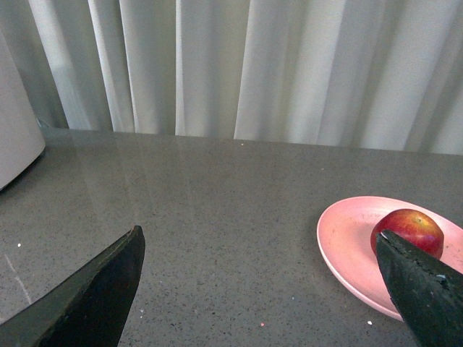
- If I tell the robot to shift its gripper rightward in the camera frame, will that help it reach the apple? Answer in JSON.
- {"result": "yes"}
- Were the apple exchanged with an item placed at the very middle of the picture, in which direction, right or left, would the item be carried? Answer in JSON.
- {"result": "right"}
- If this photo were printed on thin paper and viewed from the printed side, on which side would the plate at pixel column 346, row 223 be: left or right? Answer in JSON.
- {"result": "right"}
